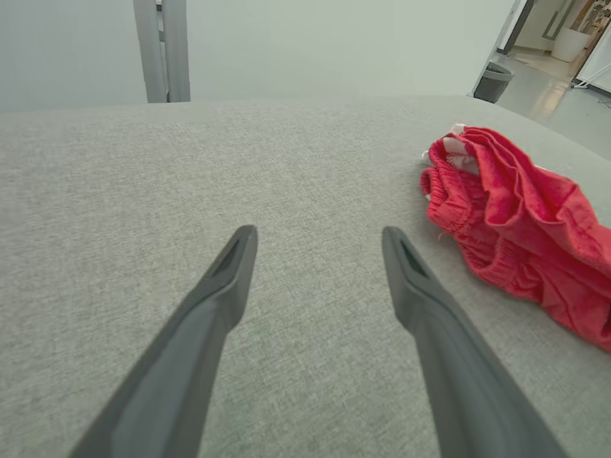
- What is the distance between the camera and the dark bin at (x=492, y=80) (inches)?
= 42
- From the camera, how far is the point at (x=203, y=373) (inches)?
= 3
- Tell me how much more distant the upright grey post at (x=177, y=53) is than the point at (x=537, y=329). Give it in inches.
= 14
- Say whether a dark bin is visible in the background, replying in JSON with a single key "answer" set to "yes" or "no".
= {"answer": "yes"}
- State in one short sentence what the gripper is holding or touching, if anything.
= The gripper is not holding anything.
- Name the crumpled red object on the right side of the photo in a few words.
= A piece of red fabric
